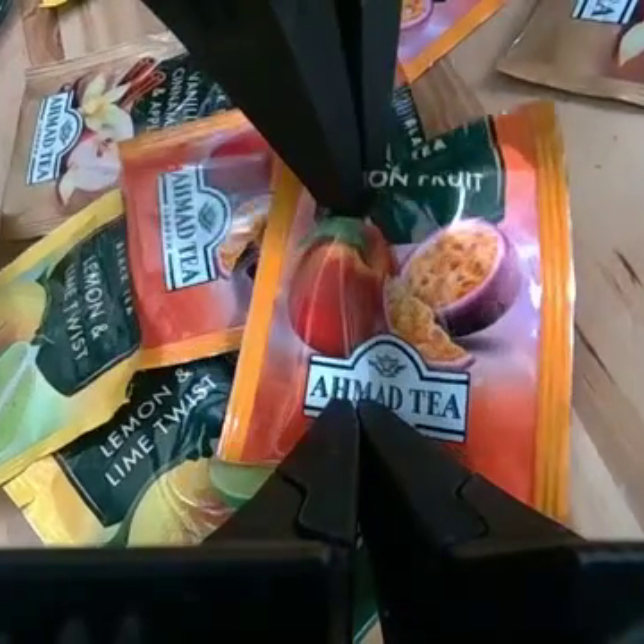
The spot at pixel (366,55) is 33 millimeters above the table.
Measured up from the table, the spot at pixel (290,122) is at 34 millimeters.
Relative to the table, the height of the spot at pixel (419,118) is 0 millimeters.
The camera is 110 millimeters above the table.
